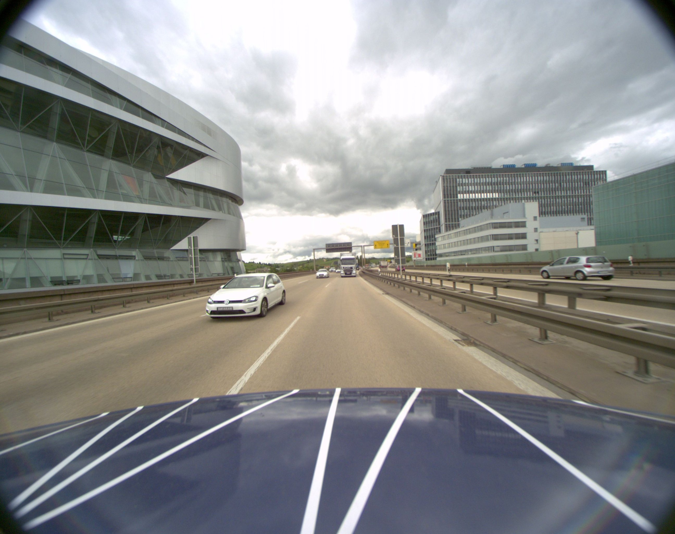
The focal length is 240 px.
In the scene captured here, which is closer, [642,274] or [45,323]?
[45,323]

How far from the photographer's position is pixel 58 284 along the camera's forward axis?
30122 millimetres

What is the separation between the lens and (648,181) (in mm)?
37173

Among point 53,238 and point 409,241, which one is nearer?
point 53,238

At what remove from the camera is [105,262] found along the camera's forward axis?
116ft

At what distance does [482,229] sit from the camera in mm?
78137

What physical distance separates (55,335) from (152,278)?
4158 centimetres

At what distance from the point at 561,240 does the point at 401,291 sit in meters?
92.0

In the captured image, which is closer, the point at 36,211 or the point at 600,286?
the point at 600,286

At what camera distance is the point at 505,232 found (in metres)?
74.2

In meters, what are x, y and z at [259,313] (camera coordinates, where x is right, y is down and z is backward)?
(-2.49, 1.36, -7.48)

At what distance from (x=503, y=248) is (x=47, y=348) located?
90.6 meters

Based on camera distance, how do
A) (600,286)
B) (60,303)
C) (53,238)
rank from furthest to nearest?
(53,238)
(600,286)
(60,303)

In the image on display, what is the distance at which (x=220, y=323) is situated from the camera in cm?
778

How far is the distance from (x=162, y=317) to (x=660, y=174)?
63567 mm

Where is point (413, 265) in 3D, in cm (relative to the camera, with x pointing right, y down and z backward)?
(2293, -127, -7322)

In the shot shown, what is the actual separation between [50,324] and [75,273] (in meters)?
35.7

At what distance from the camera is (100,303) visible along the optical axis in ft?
30.6

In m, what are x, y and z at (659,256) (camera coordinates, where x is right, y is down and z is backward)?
(19.14, -0.77, -14.13)

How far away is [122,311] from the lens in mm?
10442

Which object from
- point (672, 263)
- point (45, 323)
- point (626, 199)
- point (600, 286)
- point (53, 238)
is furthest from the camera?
point (626, 199)

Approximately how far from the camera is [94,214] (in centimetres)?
3333

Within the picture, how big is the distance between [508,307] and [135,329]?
11174 mm
